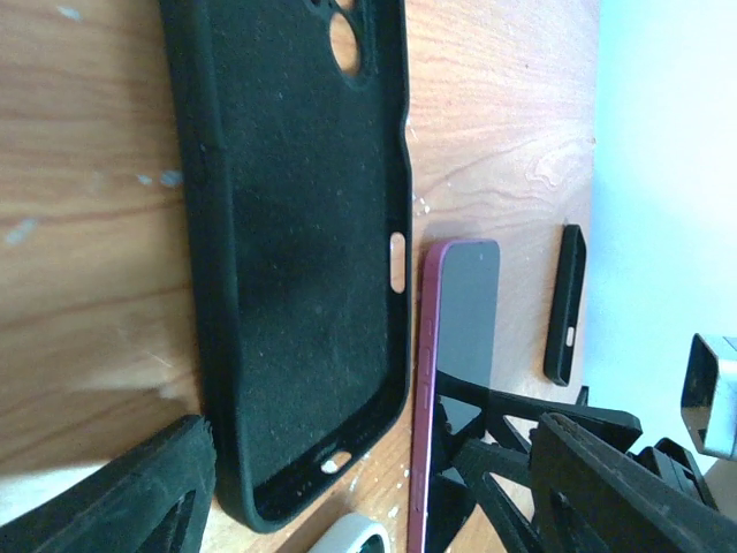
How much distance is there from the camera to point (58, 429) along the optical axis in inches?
2.92

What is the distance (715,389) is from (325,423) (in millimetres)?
151

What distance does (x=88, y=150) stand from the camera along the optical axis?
7.5 centimetres

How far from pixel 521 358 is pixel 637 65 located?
442 millimetres

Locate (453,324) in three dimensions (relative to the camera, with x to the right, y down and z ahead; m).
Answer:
(0.037, 0.020, 0.190)

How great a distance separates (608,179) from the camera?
590 millimetres

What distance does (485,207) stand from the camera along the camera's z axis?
0.24 m

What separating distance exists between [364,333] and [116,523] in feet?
0.30

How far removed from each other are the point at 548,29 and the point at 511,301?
0.20 m

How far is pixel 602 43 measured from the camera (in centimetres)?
55.8

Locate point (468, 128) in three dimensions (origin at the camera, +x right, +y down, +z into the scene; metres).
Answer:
(0.049, -0.071, 0.212)

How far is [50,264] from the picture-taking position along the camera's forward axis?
71mm

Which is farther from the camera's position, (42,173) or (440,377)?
(440,377)

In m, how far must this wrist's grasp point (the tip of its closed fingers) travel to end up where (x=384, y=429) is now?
0.06

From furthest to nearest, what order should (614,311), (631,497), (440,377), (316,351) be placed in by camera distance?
(614,311)
(440,377)
(316,351)
(631,497)

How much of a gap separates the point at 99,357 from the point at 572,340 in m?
0.47

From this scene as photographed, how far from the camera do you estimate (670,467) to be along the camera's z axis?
197 mm

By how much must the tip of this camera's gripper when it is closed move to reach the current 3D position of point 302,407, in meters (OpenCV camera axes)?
(-0.018, 0.000, 0.026)

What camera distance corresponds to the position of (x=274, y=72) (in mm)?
101

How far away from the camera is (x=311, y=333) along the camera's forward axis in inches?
4.81

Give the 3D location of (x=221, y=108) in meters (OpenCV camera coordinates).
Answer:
(-0.029, -0.034, 0.090)

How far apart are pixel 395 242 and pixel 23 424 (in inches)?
4.62

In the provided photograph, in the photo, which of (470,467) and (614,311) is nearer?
(470,467)

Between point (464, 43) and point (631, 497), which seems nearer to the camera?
point (631, 497)

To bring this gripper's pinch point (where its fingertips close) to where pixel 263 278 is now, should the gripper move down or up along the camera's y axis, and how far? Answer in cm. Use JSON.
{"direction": "up", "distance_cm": 3.5}

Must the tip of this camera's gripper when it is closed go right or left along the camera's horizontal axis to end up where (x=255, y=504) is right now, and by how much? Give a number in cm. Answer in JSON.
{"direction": "left", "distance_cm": 2.7}

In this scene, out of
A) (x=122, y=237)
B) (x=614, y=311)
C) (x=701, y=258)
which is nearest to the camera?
(x=122, y=237)
